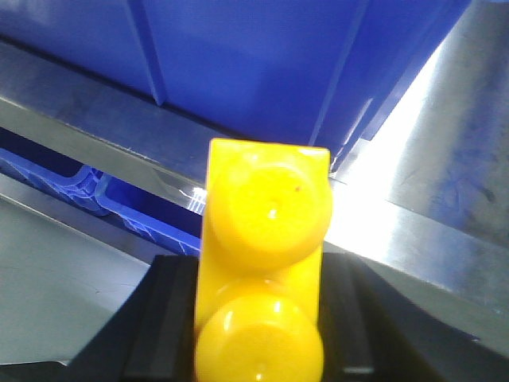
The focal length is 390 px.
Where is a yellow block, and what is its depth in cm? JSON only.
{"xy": [266, 210], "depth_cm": 8.4}
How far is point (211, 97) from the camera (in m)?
0.235
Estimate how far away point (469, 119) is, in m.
0.294
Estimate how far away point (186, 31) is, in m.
0.196
